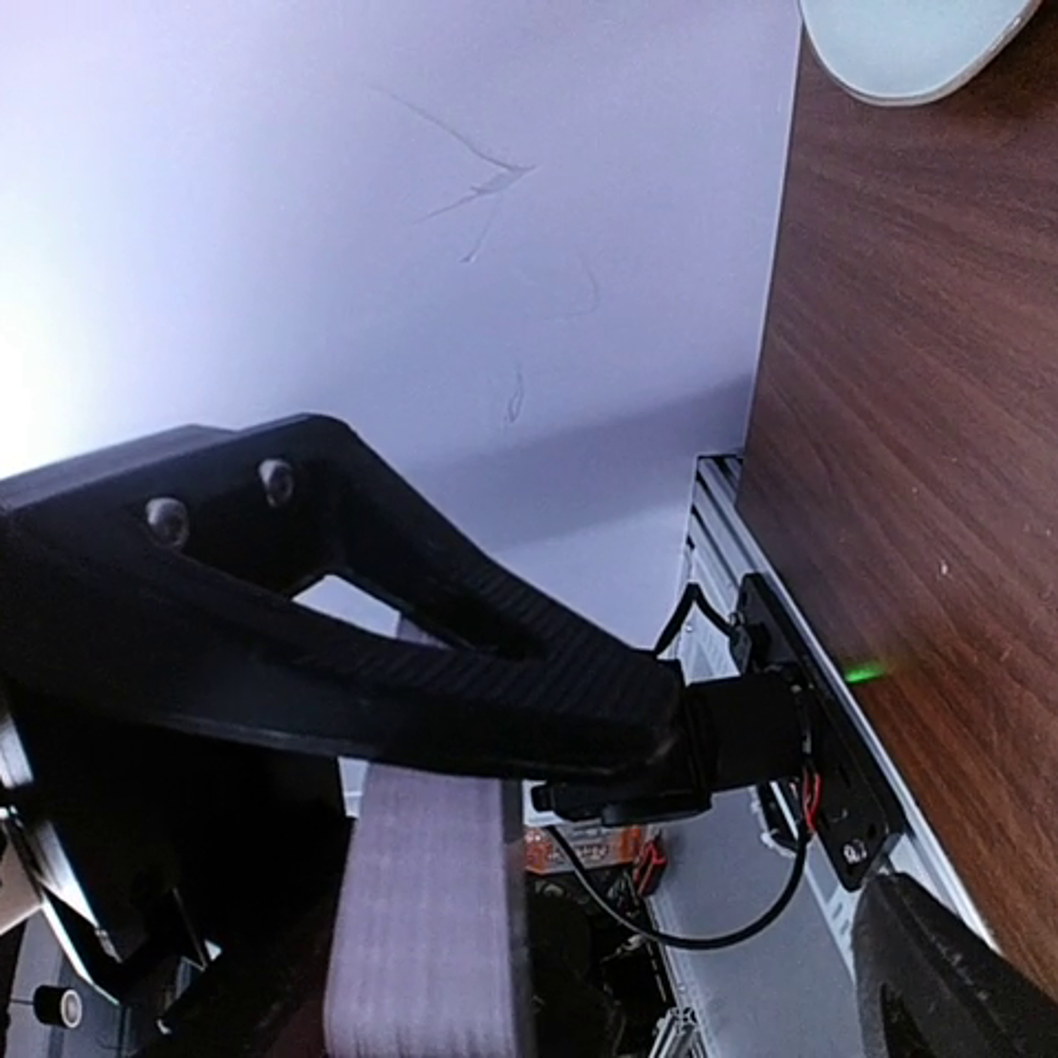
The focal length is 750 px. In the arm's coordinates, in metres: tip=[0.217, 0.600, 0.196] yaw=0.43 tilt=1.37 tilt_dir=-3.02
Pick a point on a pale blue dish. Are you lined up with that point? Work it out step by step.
Pale blue dish: at (913, 34)
Where the gripper would land if lowered vertically: (626, 924)
Gap right in the picture ~ -0.135 m (measured in the arm's xy plane; from this camera angle, the point appears right of the landing spot)
Gap up in the picture ~ 0.222 m
Picture right, in the arm's axes = (cos(yaw), sin(yaw)) = (cos(0.43), sin(0.43)) = (0.909, 0.417)
Picture up, in the arm's axes = (-sin(yaw), cos(yaw)) = (-0.417, 0.909)
Move = gap right * picture right + gap up * picture up = -0.135 * (0.909, 0.417) + 0.222 * (-0.417, 0.909) = (-0.215, 0.146) m
Goal = tip + move = (0.217, 0.600) + (-0.215, 0.146) = (0.002, 0.746) m
Distance to move = sqrt((-0.215)**2 + 0.146**2) = 0.260 m
Lined up (within 0.02 m)? 0.260 >= 0.02, so no
